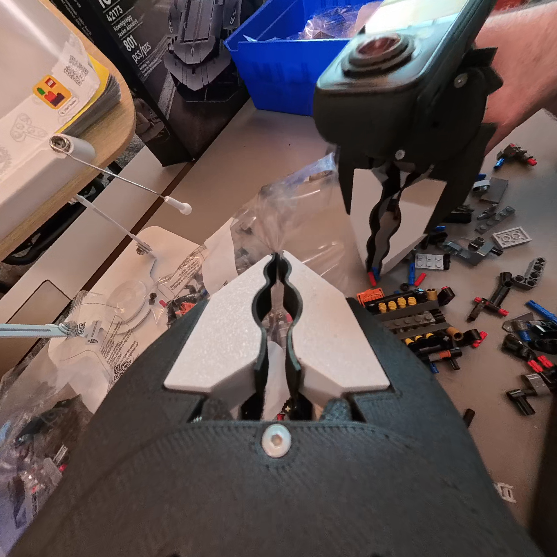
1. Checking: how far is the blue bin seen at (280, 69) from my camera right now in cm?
34.2 centimetres.
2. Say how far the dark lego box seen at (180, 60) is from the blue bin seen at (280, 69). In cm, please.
14.8 centimetres.
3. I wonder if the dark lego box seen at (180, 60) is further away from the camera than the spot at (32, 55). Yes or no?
Yes.
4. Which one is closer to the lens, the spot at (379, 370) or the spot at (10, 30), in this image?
The spot at (379, 370).
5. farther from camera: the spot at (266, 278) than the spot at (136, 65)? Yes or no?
No.
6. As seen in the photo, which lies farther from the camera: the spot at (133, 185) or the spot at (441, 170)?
The spot at (133, 185).
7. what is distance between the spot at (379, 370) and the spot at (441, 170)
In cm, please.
14.8 centimetres.
